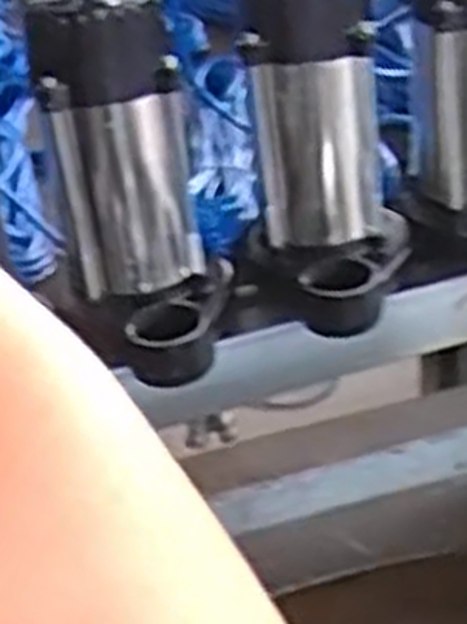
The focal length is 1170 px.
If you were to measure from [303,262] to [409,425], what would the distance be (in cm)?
17.9

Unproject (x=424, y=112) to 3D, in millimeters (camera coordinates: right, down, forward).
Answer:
(146, -152, 886)

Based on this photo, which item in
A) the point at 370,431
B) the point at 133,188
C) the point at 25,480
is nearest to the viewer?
the point at 25,480

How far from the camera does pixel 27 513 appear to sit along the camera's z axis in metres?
0.27

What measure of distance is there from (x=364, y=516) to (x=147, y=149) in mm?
275

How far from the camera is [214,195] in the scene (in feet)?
3.04

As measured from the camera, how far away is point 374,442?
2.323 feet

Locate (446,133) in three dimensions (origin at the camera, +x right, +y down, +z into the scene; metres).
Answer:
(0.159, -0.133, 0.867)

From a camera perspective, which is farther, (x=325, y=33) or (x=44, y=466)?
(x=325, y=33)

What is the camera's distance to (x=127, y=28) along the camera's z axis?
0.73 m

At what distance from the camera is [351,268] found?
0.81 m

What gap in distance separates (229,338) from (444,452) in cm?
17.6

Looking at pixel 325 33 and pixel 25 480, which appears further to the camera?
pixel 325 33

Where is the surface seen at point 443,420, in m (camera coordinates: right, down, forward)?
(0.129, 0.066, 0.714)

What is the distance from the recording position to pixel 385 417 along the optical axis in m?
0.72

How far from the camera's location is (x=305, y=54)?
0.76m

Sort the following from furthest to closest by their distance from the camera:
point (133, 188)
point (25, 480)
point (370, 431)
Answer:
point (133, 188) > point (370, 431) > point (25, 480)

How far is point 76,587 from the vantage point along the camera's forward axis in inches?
10.80

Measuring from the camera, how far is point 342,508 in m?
0.71

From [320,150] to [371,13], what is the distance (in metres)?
0.10

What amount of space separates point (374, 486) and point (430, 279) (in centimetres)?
19.8

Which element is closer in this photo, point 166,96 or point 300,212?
point 166,96

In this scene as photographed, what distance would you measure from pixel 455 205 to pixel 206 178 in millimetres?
199
